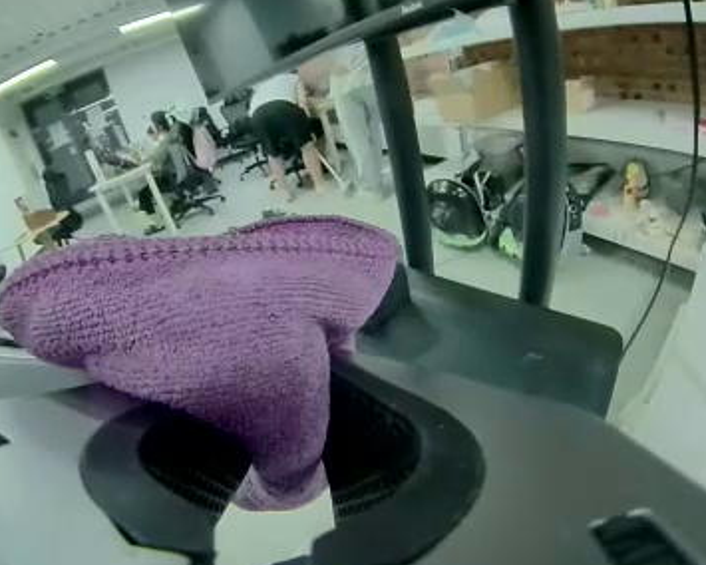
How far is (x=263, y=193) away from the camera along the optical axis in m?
3.113

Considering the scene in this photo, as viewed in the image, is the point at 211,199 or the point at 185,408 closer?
the point at 185,408

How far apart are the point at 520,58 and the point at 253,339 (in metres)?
0.377

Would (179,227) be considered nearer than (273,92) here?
No

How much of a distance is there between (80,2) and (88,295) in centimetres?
445.9

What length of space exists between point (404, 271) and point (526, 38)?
35.9 cm

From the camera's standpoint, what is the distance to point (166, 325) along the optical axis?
0.068 m

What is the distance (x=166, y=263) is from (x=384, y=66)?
43.0 cm

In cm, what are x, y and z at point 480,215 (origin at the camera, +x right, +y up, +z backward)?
(62.4, 29.7, -143.0)

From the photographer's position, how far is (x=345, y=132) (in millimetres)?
2098

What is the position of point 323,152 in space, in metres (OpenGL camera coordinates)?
(-0.271, 1.275, -2.781)

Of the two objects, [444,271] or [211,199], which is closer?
[444,271]

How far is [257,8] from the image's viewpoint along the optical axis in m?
0.290

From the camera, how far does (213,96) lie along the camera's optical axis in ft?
1.806

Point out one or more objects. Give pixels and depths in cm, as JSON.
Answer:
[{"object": "purple knitted cloth", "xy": [213, 321], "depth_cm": 7.2}]

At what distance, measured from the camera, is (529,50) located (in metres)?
0.243

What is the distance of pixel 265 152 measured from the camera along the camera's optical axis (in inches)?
95.17

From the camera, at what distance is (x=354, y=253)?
0.337 feet
